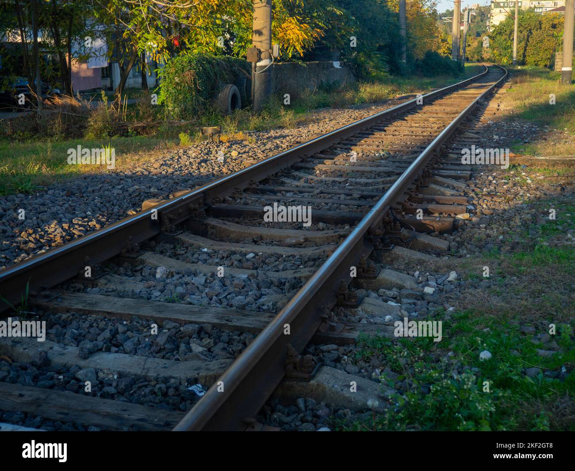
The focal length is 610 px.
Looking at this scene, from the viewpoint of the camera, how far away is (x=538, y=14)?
78.6 metres

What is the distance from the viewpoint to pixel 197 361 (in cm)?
334

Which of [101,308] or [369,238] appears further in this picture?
[369,238]

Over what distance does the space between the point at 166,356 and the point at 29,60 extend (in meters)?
14.5

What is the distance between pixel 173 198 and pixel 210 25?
37.4ft

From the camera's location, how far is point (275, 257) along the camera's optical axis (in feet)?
16.6

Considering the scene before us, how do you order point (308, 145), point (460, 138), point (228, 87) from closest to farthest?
point (308, 145)
point (460, 138)
point (228, 87)

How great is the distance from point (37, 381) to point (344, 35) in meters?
25.6

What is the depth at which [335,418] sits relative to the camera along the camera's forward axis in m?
2.92

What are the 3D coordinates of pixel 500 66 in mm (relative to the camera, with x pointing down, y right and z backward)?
(-19101, 24026, -68625)

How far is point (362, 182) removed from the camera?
766cm

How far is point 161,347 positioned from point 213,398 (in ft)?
3.47

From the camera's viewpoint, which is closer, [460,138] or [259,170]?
[259,170]

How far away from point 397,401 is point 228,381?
852 millimetres

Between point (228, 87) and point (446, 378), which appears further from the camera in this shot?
point (228, 87)

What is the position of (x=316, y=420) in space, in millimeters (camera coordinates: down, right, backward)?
(884, 141, -2902)

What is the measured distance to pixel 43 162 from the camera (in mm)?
9172

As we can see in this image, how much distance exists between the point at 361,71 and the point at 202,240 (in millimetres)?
25219

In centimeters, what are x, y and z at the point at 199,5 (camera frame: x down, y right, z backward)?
(-565, -217, -1491)

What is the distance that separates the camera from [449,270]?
187 inches

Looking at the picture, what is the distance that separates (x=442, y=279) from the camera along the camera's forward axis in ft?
15.2

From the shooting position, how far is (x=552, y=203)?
6754 mm

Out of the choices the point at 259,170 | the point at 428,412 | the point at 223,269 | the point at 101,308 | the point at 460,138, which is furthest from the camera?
the point at 460,138
